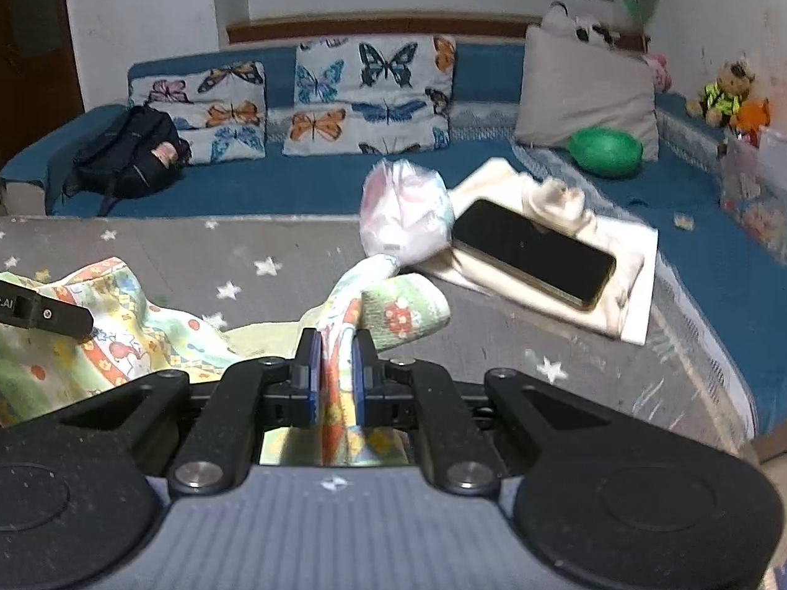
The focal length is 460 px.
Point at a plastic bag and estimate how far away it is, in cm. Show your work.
Position in the image: (408, 214)
Edge pixels: (361, 205), (454, 221)
Size in pixels = sqrt((454 - 361)^2 + (221 - 205)^2) = 94 px
True size: about 9.2 cm
Distance from the camera = focal length * true size / size in pixels = 460 * 9.2 / 94 = 45.0 cm
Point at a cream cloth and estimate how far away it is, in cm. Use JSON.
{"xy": [549, 203], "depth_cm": 43.2}
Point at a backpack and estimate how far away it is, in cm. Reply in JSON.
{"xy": [118, 167], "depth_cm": 136.4}
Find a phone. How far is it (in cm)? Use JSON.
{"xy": [559, 264], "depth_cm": 39.0}
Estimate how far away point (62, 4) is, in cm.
183.0
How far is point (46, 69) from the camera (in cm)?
217.6
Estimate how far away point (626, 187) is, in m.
1.266
